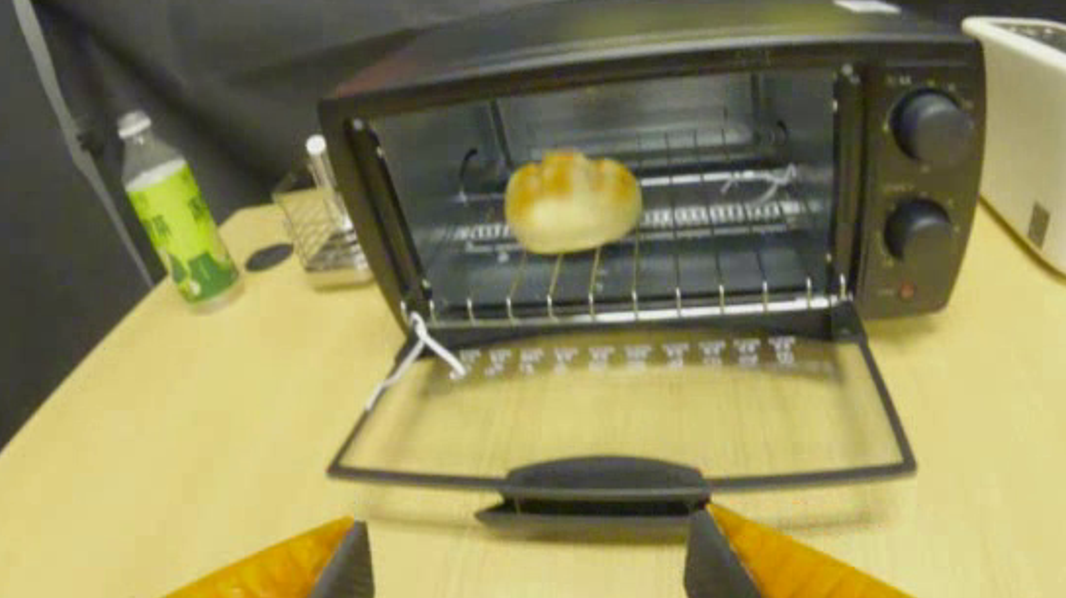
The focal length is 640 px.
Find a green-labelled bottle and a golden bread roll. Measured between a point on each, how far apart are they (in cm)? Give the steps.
Green-labelled bottle: at (167, 198), depth ~ 46.2 cm
Golden bread roll: at (576, 194), depth ~ 32.8 cm
Difference in the image plane ~ 32.2 cm
Depth difference = 46.2 - 32.8 = 13.4 cm
Total distance = sqrt(difference in the image plane**2 + depth difference**2) = sqrt(32.2**2 + 13.4**2) = 34.9 cm
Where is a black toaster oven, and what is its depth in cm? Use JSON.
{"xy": [619, 86], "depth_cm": 26.7}
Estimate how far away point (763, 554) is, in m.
0.117
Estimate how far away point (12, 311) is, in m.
0.639
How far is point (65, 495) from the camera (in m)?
0.352
